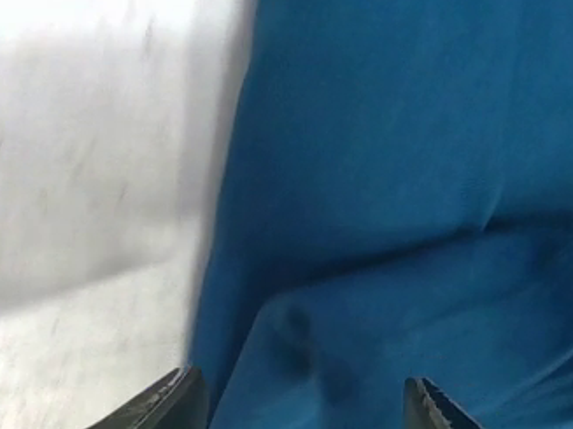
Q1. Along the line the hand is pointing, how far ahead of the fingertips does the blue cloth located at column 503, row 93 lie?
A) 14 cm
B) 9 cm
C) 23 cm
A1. B

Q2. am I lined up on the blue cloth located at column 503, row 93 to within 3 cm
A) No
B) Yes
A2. A

